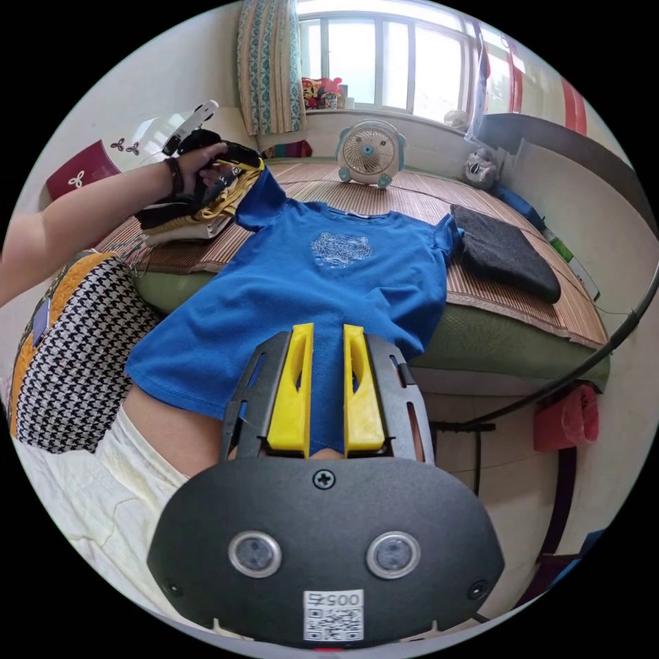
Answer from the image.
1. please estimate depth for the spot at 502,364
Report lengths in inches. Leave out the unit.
12.6
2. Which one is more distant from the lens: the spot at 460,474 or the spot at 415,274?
spot at 460,474
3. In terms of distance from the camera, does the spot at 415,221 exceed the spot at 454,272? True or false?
True.
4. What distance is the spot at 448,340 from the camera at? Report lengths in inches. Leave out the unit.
13.0
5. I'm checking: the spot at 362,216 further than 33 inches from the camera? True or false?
False.
